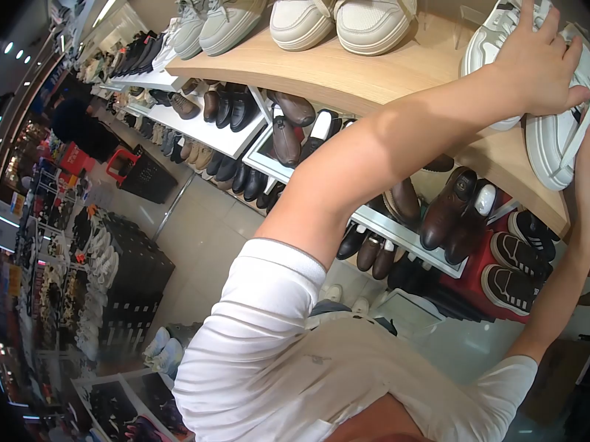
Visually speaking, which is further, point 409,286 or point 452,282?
point 409,286

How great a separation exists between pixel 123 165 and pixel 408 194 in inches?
85.97

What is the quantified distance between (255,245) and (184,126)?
106.9cm

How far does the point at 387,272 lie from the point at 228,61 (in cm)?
108.6

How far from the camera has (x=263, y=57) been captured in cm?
28.4

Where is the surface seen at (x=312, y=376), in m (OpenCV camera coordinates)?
(0.016, 0.156, 0.188)

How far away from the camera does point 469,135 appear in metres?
0.144

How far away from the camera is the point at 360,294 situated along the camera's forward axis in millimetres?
1316

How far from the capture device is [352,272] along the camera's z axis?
1403 mm

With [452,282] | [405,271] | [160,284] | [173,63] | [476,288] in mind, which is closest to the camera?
[173,63]

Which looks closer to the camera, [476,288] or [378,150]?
[378,150]

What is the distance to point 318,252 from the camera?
0.188 metres

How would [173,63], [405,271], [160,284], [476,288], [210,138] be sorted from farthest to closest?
[160,284] > [405,271] > [210,138] > [476,288] > [173,63]

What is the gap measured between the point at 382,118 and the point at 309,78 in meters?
0.142

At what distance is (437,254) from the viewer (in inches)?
22.34

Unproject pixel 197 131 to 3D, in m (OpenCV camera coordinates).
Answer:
(-0.461, -0.419, 0.945)

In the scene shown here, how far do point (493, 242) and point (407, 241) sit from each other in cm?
27.9

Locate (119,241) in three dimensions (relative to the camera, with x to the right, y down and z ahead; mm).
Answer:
(-1247, 145, 1249)

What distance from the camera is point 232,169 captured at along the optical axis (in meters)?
1.194

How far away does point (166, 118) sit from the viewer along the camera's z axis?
1.037m

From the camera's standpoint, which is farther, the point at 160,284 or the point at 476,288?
the point at 160,284

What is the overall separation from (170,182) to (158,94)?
0.865 m

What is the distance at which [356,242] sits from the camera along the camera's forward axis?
3.735ft
